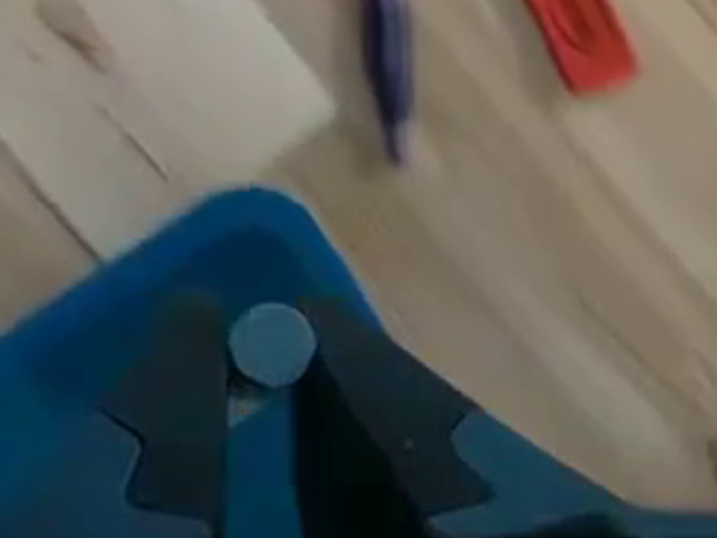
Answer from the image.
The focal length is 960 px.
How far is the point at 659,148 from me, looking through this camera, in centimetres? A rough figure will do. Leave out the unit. 31
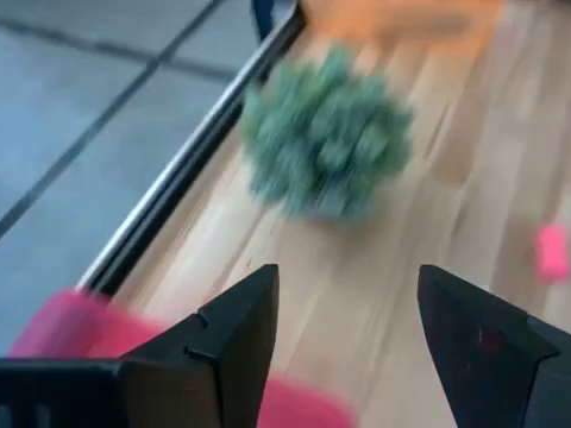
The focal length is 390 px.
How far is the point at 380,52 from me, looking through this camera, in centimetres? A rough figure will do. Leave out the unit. 50
